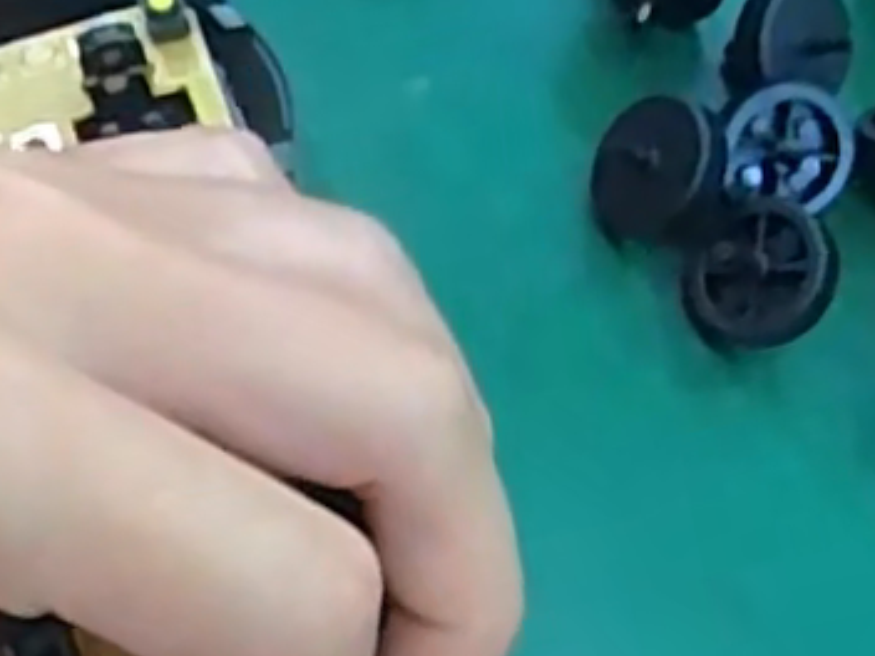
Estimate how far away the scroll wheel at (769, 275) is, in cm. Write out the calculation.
Edge pixels: (680, 275), (839, 275)
True size ≈ 2.2 cm
Apparent size = 839 − 680 = 159 px
Focal length ≈ 1420 px
Depth = focal length × true size ÷ apparent size = 1420 × 2.2 ÷ 159 = 19.6 cm
